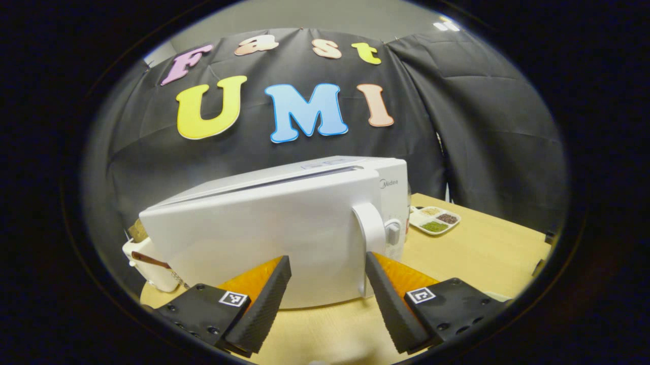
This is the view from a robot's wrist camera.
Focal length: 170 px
| the spot at pixel (315, 123) camera depth | 682 mm. |
| the spot at pixel (430, 178) or the spot at pixel (457, 181) farther away | The spot at pixel (430, 178). |
| Distance (the spot at pixel (227, 226), the spot at pixel (315, 123)) | 653 mm. |
| the spot at pixel (418, 80) observed depth | 758 mm. |
| the spot at pixel (227, 226) depth from viewpoint | 144 mm. |
| the spot at pixel (425, 128) range from camera | 818 mm. |
